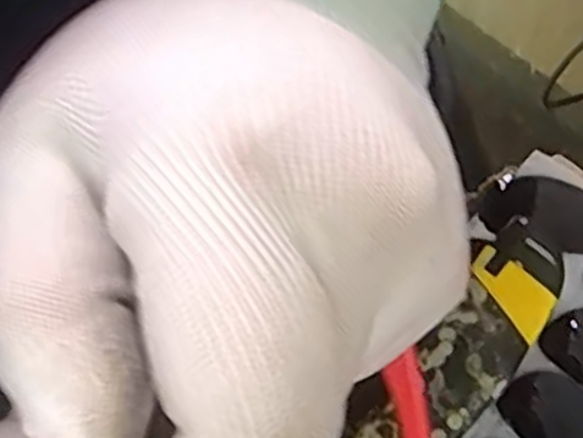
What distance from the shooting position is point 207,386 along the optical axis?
117mm

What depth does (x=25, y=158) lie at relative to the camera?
0.150m

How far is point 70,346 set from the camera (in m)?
0.138

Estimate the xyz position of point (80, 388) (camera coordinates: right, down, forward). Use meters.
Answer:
(-0.031, 0.026, 0.136)

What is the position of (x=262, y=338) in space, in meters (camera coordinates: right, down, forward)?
(-0.003, 0.016, 0.116)

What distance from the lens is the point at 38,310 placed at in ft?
0.459

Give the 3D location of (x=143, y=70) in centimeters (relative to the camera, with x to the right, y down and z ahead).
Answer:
(-2.3, -2.4, 14.7)

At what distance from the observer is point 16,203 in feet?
0.485

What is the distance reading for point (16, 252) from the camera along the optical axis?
144 mm

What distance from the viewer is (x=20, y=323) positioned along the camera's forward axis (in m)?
0.141

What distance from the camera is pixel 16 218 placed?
0.147 m

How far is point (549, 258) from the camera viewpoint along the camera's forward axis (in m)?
0.346
